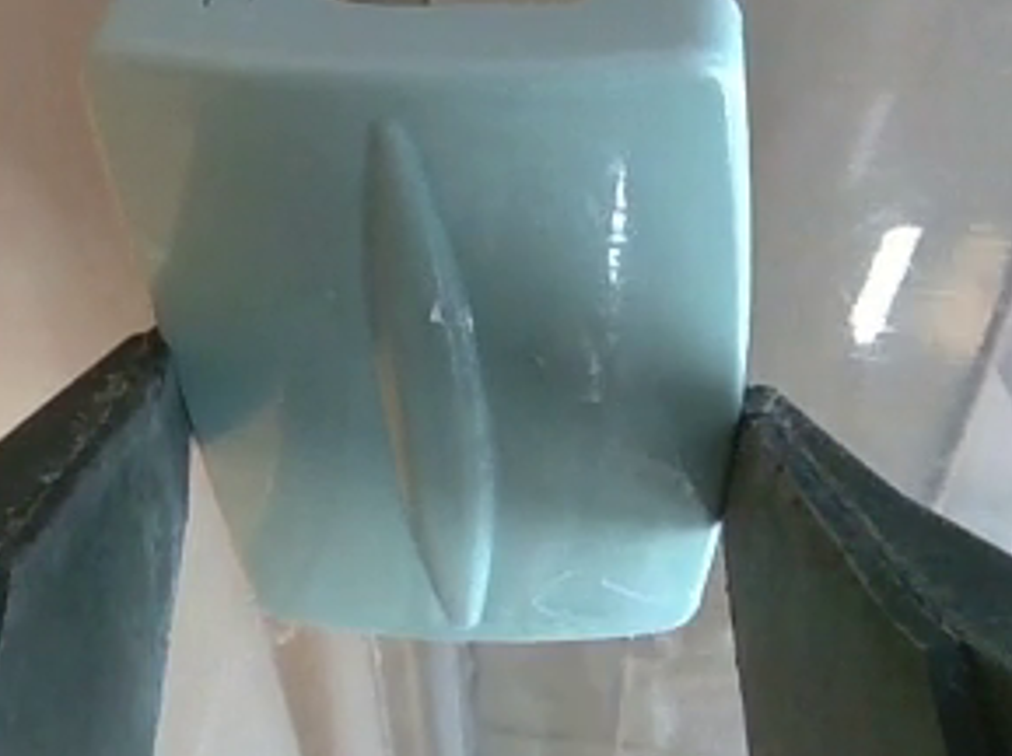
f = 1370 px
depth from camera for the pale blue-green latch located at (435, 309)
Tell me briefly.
Depth: 11.8 cm.
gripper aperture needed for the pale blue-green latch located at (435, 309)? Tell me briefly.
Approximately 5.3 cm.
